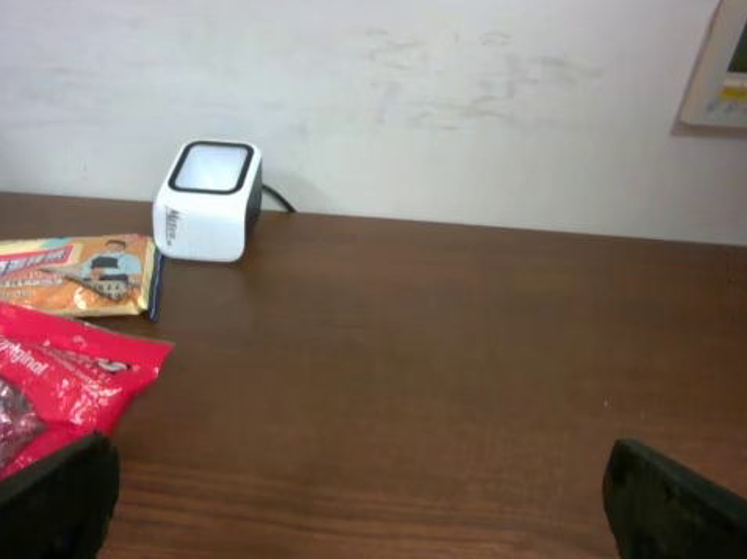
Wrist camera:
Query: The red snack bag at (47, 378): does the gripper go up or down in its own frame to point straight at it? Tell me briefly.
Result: You'd move down.
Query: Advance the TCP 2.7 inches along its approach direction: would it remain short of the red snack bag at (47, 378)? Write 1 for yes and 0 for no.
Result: 1
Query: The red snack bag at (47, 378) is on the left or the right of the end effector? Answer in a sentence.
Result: The lateral correction needed for the red snack bag at (47, 378) is to the left.
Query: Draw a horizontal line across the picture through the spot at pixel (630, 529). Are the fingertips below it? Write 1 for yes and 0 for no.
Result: 0.
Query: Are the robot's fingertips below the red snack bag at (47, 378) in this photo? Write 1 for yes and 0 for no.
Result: 1.
